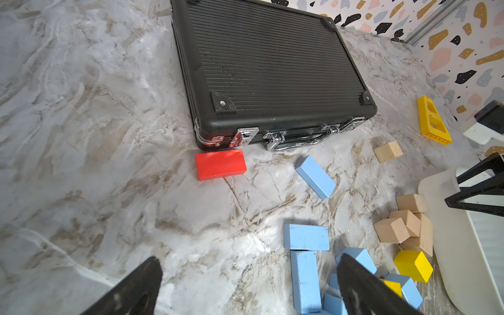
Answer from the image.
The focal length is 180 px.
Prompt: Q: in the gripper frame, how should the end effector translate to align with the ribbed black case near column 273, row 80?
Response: Right: 3.2 cm, up: 7.4 cm

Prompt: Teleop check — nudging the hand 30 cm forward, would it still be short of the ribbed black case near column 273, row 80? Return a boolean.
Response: False

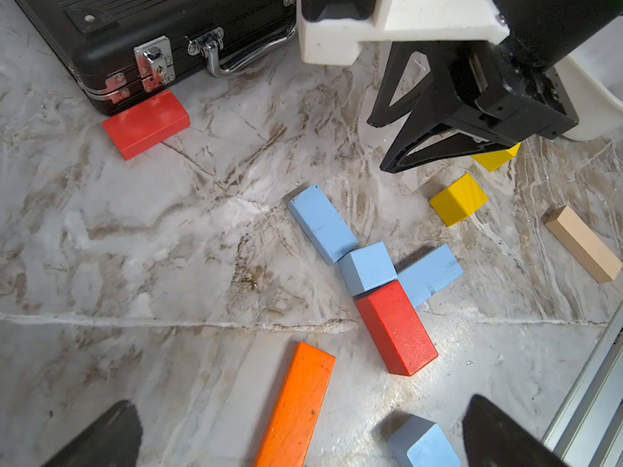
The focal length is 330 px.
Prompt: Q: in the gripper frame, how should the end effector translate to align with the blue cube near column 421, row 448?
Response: Right: 7.9 cm, down: 13.1 cm

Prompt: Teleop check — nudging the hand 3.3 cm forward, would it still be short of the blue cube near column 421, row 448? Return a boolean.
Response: True

